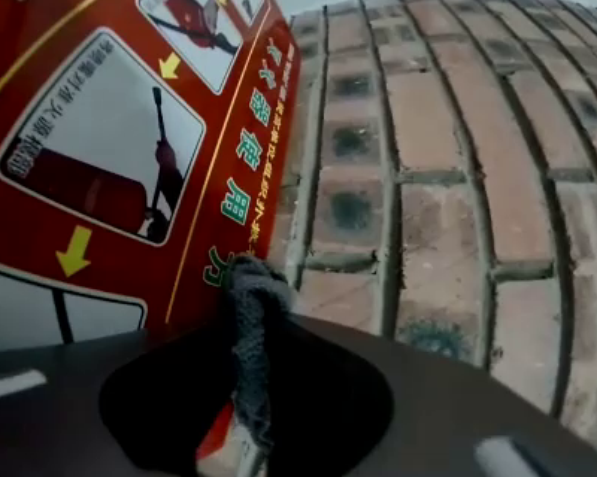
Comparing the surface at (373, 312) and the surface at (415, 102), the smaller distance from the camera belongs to the surface at (373, 312).
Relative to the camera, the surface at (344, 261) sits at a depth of 153 mm.
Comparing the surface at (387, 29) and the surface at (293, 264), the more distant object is the surface at (387, 29).
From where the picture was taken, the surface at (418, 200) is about 149 mm away.
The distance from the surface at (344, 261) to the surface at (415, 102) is 152 mm.
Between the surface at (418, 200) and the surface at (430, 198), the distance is 8 mm.
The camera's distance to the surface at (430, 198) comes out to 146 mm.
